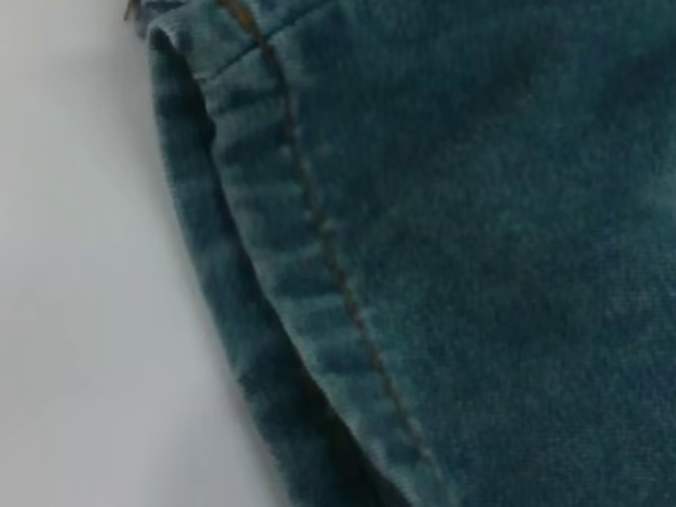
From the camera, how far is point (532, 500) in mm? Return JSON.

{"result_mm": 258}

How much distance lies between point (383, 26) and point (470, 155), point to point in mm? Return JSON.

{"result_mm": 36}

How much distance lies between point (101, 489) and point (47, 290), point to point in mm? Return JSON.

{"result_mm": 47}

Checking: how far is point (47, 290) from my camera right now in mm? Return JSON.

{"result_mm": 265}

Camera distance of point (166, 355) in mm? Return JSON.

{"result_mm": 264}

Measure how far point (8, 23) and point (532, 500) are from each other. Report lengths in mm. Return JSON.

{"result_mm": 167}

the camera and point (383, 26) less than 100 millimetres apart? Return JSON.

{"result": false}

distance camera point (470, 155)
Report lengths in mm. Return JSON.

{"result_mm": 261}

